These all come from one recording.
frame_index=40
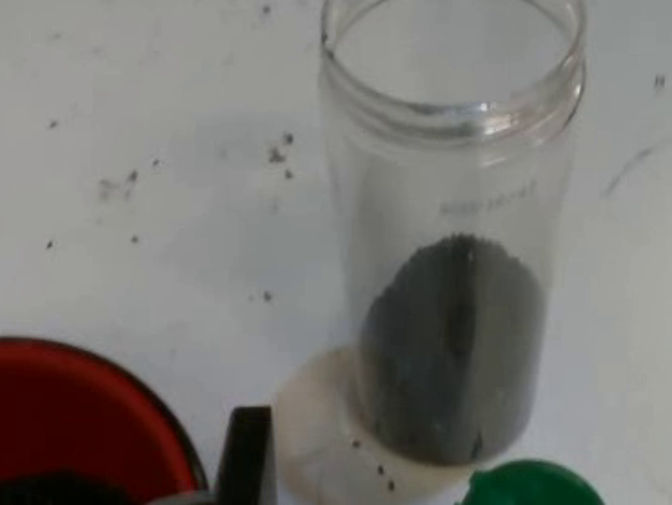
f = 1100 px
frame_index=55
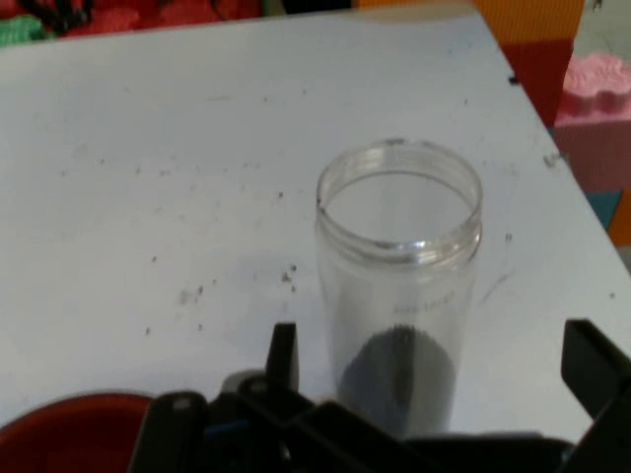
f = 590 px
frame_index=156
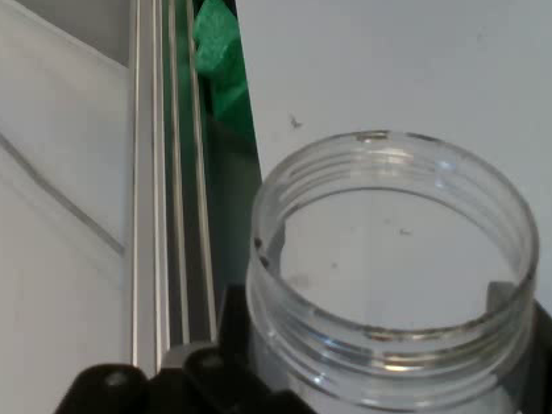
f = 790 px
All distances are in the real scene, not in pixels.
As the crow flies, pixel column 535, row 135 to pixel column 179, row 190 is thirty-seven centimetres.
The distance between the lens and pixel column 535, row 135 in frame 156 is forty centimetres.
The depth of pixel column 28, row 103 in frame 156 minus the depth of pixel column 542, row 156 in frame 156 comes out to thirty-four centimetres.
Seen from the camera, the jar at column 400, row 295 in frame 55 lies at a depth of twenty-two centimetres.
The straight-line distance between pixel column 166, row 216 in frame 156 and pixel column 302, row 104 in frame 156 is seventeen centimetres.
